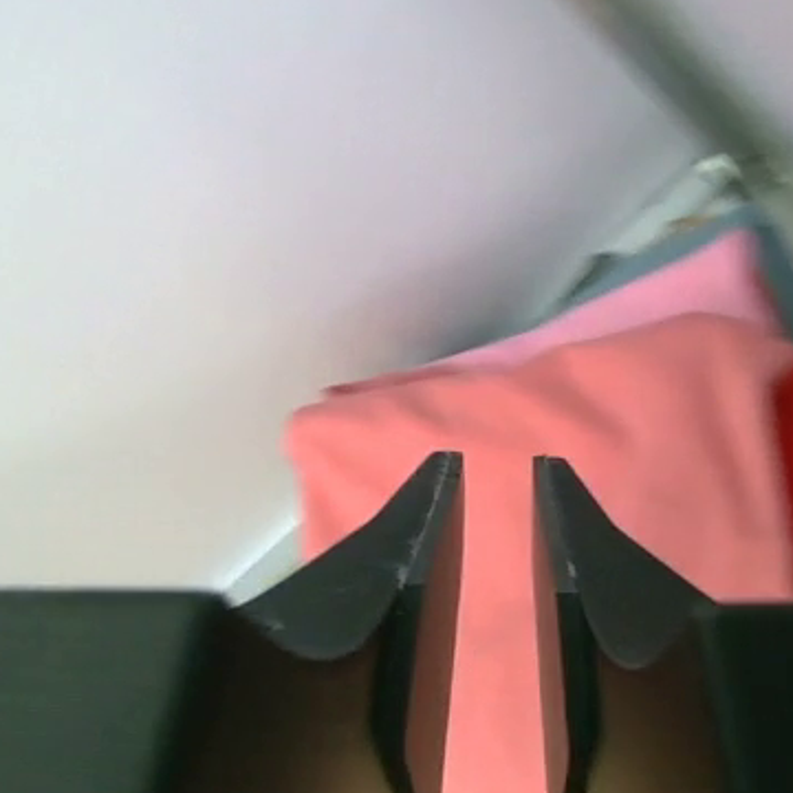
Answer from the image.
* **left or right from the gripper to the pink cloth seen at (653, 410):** right
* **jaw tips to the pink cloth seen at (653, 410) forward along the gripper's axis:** 116 millimeters
